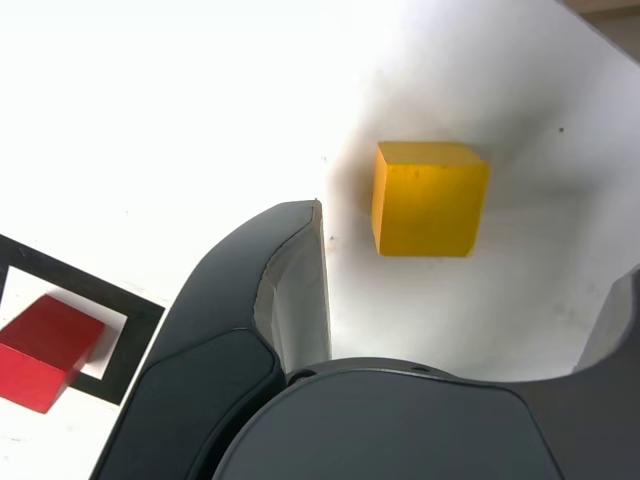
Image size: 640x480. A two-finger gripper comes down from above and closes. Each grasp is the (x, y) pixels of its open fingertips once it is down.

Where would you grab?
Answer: [[336, 195], [499, 182]]

